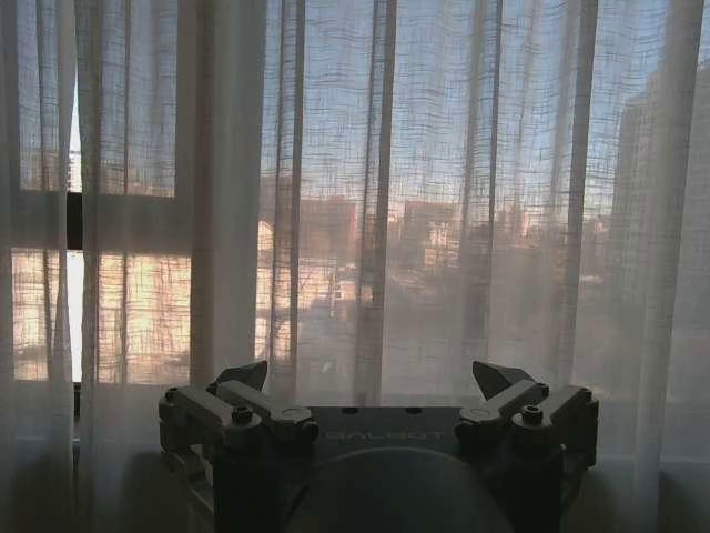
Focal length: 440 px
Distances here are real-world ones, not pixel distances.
Measured point to point, the spot at pixel (x=193, y=121) and the spot at pixel (x=673, y=233) are 24.8 inches apart.
The spot at pixel (x=641, y=384) appears at a camera distance of 22.3 inches.
The camera sees the spot at pixel (x=673, y=233) at a depth of 21.6 inches.
In this image, the depth of the spot at pixel (x=150, y=412) is roughly 23.0 inches.
The camera is separated from the spot at pixel (x=193, y=121) by 21.7 inches.
